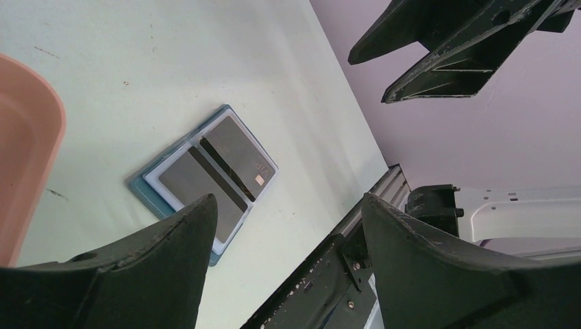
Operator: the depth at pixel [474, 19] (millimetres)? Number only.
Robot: 184
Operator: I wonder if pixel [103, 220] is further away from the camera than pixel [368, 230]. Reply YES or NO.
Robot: YES
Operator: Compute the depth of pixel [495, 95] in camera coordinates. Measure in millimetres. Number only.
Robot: 609
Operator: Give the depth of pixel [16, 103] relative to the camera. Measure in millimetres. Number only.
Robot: 190
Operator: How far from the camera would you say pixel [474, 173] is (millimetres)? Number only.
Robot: 671
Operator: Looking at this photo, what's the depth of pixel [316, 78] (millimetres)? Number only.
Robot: 571
